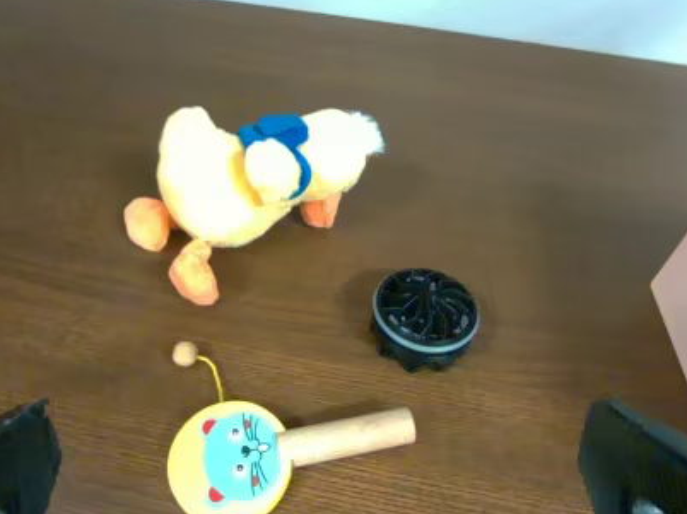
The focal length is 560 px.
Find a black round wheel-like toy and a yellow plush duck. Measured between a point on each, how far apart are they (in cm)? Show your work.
Black round wheel-like toy: pixel (426, 321), depth ≈ 26.6 cm
Yellow plush duck: pixel (240, 176), depth ≈ 28.0 cm
Offset across the image ≈ 11.6 cm
Depth offset = 28.0 - 26.6 = 1.4 cm
Straight-line distance = sqrt(offset across the image^2 + depth offset^2) = sqrt(11.6^2 + 1.4^2) = 11.7 cm
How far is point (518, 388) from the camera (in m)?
0.268
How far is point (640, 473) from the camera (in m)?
0.079
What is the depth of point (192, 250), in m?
0.290
